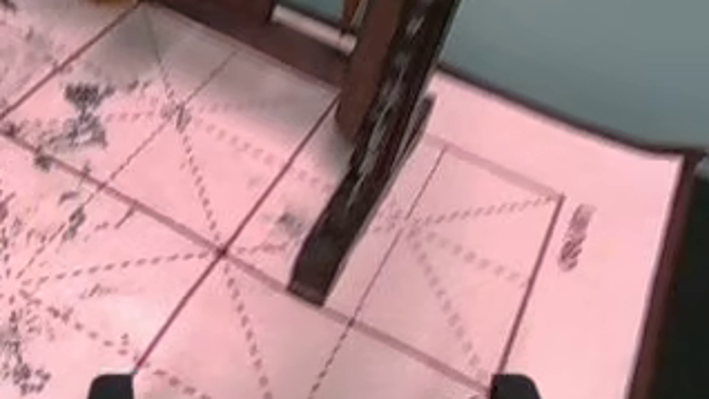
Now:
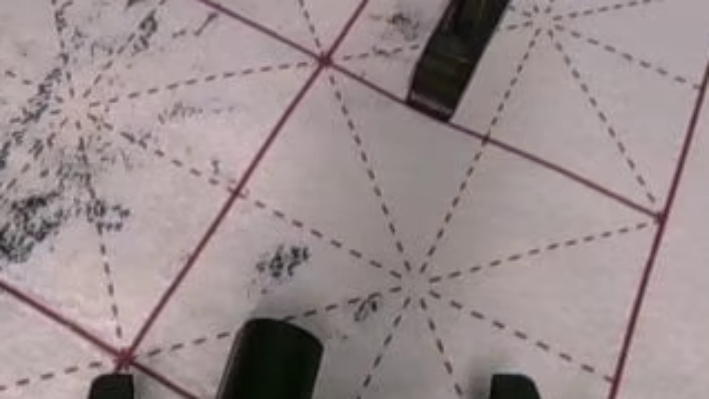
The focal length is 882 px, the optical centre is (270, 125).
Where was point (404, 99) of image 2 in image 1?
[286, 286]
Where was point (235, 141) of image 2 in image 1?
[142, 318]
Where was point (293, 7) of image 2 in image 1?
[199, 206]
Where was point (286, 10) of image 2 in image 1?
[193, 208]
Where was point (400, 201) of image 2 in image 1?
[277, 373]
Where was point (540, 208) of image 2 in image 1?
[391, 381]
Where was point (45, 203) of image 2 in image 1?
out of view
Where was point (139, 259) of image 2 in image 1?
out of view
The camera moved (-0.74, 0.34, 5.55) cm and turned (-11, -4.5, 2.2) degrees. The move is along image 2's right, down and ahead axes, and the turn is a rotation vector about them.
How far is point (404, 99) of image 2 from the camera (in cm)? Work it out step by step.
Match in image 1: (286, 286)
Lens distortion: small
Corrected for the turn = (286, 286) rotated by (11, 4.5, -2.2) degrees = (358, 113)
Disparity in x = 358 - 404 = -46 px
Pixels from centre = 358 - 270 = 88 px
Depth = (focal length * move right - pixels from centre * move ahead) / disparity = (882 * (-0.74) - 88 * 5.55) / (-46) = (-652.68 - 488.4) / (-46) = -1141.08 / (-46) = 24.8 cm
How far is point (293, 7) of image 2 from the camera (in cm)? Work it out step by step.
Match in image 1: (199, 206)
Lens distortion: small
Corrected for the turn = (199, 206) rotated by (11, 4.5, -2.2) degrees = (268, 37)
Disparity in y = 37 - 7 = 30 px
Pixels from centre = 37 - 125 = -88 px
Depth = (focal length * move down - pixels from centre * move ahead) / disparity = (882 * 0.34 - (-88) * 5.55) / 30 = (299.88 - (-488.4)) / 30 = 788.28 / 30 = 26.3 cm
